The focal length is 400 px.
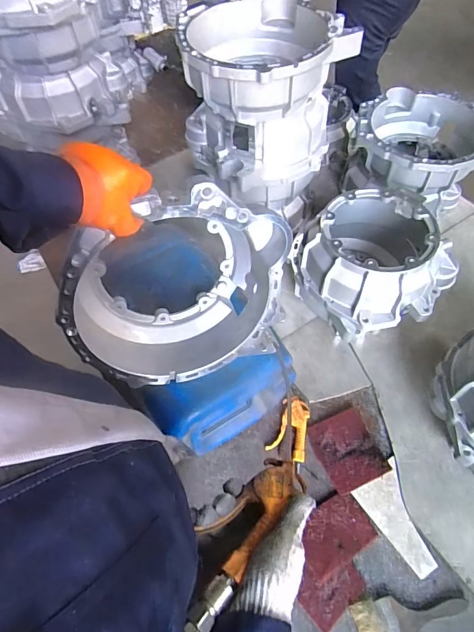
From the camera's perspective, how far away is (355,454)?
858 millimetres

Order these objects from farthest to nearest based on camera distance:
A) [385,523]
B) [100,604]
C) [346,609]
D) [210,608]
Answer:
[385,523] → [346,609] → [210,608] → [100,604]

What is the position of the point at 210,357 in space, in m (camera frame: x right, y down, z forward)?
(-0.046, 0.072, 0.695)

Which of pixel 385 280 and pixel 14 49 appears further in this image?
pixel 14 49

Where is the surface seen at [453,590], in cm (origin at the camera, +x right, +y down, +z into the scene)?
(40.2, 51.0, 74.5)

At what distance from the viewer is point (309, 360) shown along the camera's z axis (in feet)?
3.286

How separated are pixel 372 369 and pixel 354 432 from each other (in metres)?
0.174

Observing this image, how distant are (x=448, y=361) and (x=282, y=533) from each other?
0.596 meters

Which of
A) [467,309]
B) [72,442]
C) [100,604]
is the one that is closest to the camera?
[100,604]

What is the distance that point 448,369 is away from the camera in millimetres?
789

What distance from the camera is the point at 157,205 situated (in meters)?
0.490

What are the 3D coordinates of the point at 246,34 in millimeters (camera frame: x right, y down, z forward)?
(23, -687, 980)

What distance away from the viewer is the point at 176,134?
1.481 m

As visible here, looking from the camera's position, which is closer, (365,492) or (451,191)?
(365,492)

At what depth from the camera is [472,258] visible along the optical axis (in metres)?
1.156

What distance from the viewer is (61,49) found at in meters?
0.957

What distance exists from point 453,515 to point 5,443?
0.891 m

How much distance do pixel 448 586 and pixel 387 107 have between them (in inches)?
46.06

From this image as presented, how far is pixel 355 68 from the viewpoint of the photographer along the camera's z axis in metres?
1.320

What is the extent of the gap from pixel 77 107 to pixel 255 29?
1.632 ft

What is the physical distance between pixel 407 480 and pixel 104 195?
2.607ft

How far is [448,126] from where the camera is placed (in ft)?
3.775
